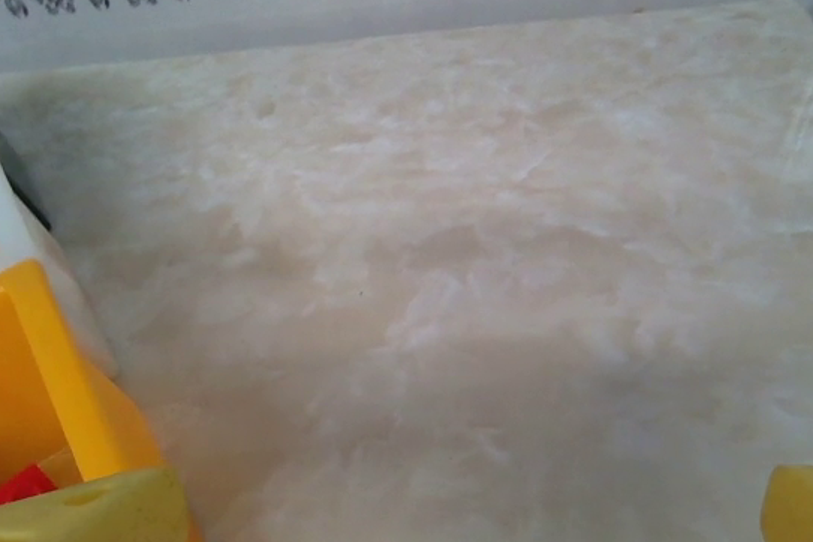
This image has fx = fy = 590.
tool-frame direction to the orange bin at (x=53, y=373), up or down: down
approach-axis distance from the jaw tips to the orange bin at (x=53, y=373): 2.5 in
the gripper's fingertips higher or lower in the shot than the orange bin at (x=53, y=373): lower
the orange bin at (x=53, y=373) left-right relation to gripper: left
